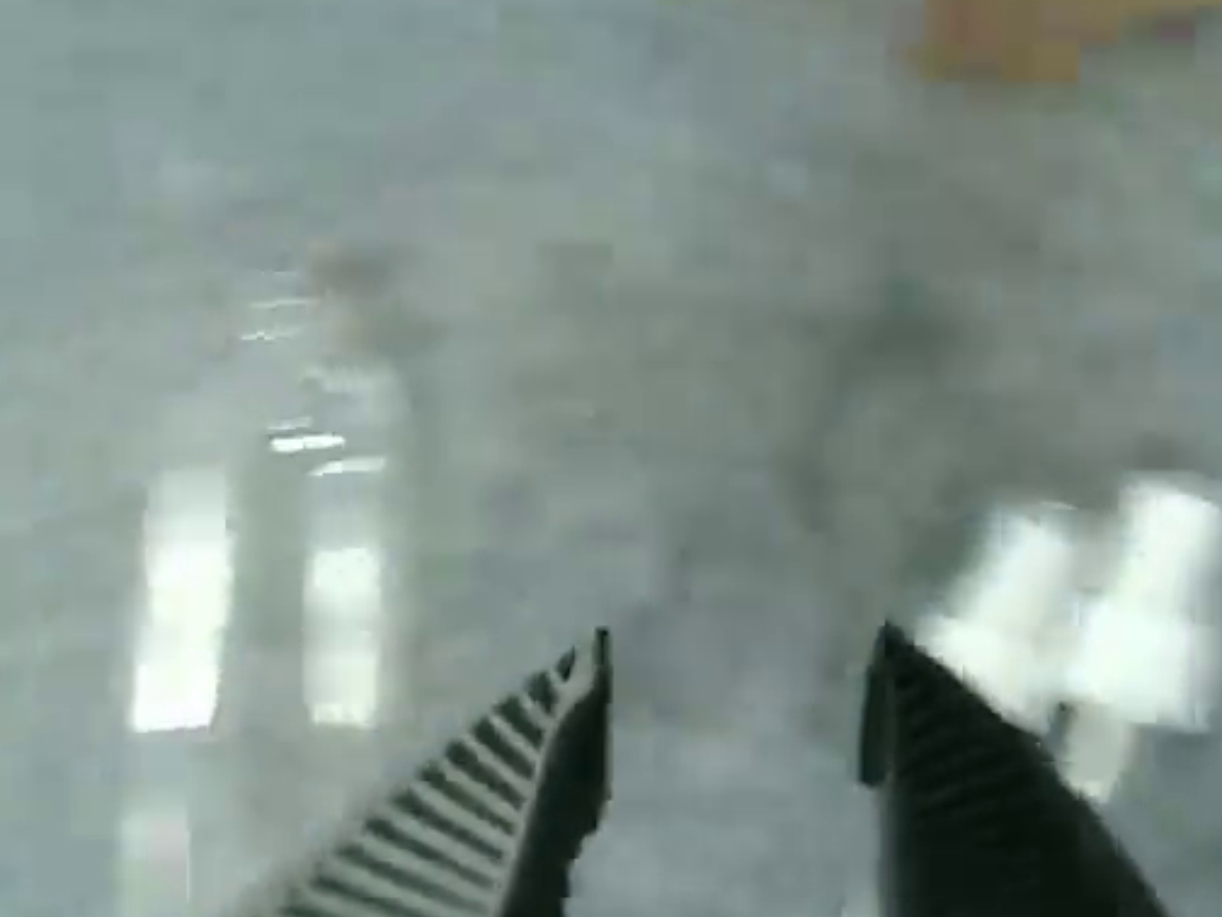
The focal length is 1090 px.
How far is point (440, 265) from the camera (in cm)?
25.5
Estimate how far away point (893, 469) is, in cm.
19.2
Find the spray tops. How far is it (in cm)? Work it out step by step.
Location: (1094, 619)
Opposite edges: (1004, 507), (1216, 699)
Apparent size = √((1216 - 1004)² + (699 - 507)²) = 286 px
Actual size ≈ 4.7 cm
Distance from the camera = focal length × actual size / apparent size = 1090 × 4.7 / 286 = 17.9 cm
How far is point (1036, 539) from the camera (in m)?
0.188
